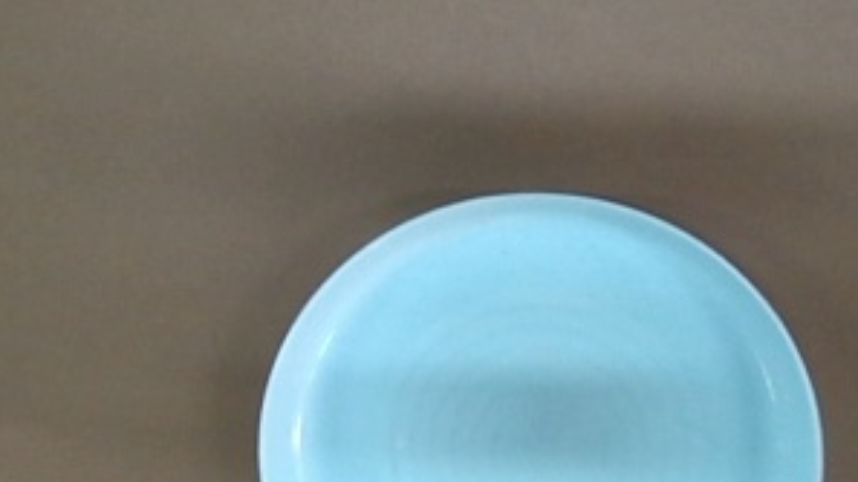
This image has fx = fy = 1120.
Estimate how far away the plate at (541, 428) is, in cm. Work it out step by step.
Actual size ≈ 18.7 cm
Opposite edges: (261, 454), (821, 454)
Size in pixels = 821 - 261 = 560 px
Distance from the camera = focal length * actual size / size in pixels = 1120 * 18.7 / 560 = 37.4 cm
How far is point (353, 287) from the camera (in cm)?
36.8
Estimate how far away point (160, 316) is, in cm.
38.3
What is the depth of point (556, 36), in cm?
35.0
